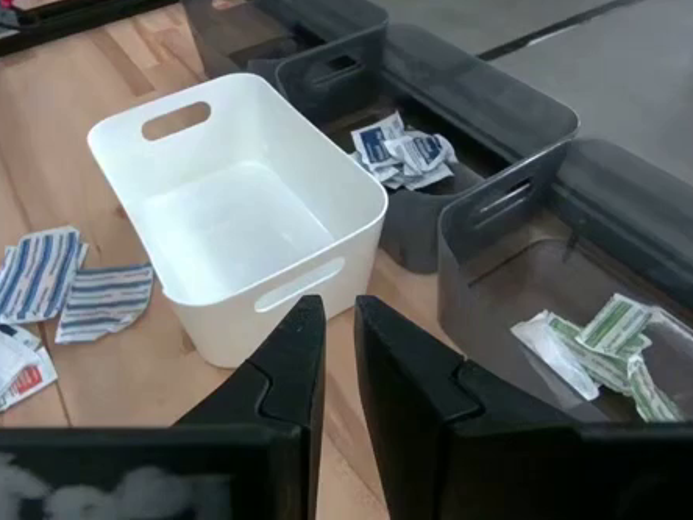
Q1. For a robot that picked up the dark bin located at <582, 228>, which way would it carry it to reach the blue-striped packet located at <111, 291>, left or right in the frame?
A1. left

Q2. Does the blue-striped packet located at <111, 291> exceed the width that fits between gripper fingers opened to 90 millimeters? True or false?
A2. False

